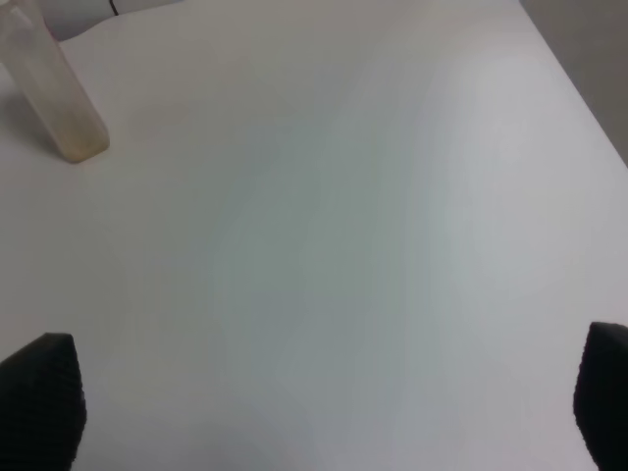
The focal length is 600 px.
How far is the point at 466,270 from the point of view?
1.382 feet

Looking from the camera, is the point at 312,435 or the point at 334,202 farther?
the point at 334,202

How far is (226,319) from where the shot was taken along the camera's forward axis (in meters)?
0.41

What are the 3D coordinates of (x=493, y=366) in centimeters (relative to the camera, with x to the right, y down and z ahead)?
(11.0, 8.1, 37.5)

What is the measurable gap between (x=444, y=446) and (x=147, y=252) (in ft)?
0.84

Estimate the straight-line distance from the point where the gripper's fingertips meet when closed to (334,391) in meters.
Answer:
0.26

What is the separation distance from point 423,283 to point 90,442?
0.24m

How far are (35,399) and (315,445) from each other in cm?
27.5

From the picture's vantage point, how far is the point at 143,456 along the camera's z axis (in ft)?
1.18

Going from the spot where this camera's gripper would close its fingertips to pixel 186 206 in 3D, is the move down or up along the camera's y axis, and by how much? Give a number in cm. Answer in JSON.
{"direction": "up", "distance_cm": 5.4}

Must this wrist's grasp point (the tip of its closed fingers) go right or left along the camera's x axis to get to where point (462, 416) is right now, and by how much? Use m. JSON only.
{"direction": "right", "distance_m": 0.084}

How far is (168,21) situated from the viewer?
2.171 ft

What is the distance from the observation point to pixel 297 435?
1.178 ft

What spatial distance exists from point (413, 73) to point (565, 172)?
17.4 cm

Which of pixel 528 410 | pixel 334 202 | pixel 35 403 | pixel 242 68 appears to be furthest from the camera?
pixel 242 68

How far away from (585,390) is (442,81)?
469mm

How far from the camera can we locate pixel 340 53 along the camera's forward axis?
595 millimetres

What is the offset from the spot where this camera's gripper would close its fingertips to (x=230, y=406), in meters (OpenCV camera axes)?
(-0.056, 0.076, 0.254)

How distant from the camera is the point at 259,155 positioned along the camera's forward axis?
51.5cm

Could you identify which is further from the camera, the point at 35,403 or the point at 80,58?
the point at 80,58

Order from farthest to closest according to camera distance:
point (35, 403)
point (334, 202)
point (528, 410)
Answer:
point (334, 202) → point (528, 410) → point (35, 403)

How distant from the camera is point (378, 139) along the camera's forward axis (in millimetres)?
513

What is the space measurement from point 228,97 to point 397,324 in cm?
29.0

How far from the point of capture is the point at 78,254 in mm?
463

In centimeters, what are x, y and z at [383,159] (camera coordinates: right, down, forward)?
(5.6, -6.4, 49.8)

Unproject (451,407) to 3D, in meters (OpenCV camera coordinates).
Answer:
(0.081, 0.103, 0.361)

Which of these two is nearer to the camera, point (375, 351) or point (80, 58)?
point (375, 351)
